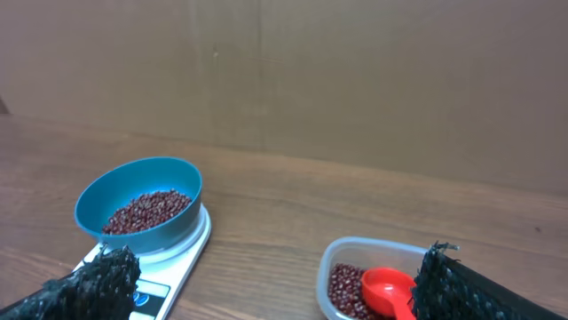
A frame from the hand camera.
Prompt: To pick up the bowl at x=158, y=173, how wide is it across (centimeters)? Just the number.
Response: 16.5

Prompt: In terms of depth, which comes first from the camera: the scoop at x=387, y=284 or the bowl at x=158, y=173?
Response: scoop

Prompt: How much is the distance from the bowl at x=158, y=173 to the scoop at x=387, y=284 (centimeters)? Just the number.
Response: 38.6

